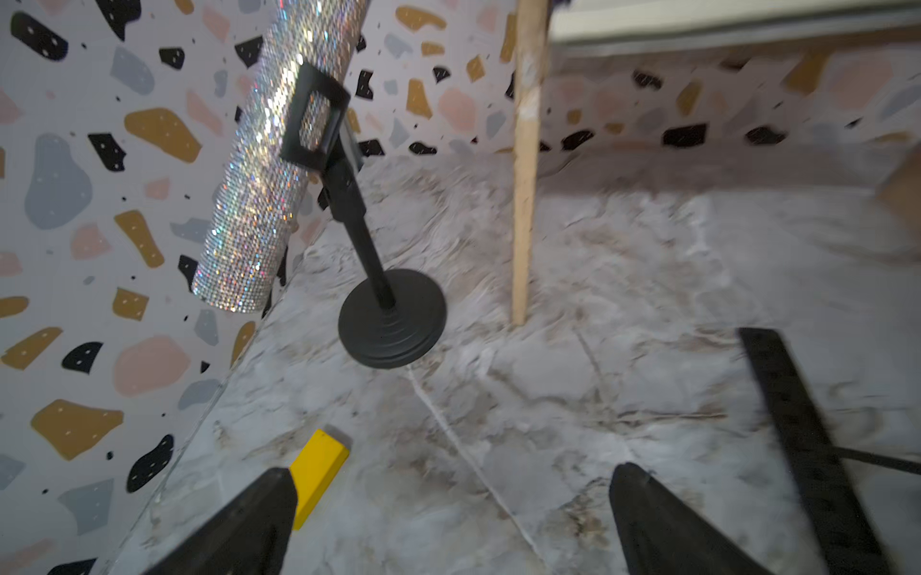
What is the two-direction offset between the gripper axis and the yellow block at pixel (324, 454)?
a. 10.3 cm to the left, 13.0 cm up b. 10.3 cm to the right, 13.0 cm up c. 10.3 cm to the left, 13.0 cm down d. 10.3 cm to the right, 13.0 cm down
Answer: c
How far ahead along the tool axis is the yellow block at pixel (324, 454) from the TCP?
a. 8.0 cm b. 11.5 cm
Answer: b
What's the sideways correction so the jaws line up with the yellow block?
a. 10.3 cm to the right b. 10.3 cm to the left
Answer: b
